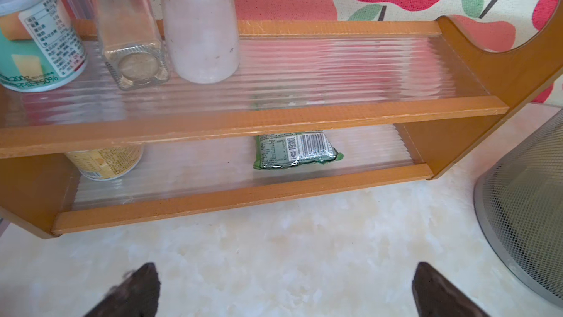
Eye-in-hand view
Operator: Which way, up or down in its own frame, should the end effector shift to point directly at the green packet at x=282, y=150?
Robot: down
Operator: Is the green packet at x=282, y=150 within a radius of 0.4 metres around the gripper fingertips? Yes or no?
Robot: yes
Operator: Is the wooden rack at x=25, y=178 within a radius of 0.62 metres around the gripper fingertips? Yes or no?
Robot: yes
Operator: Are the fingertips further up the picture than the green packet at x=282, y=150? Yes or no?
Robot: no
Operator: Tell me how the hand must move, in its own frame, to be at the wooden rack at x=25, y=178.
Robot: left by 0.240 metres / down by 0.057 metres / forward by 0.130 metres
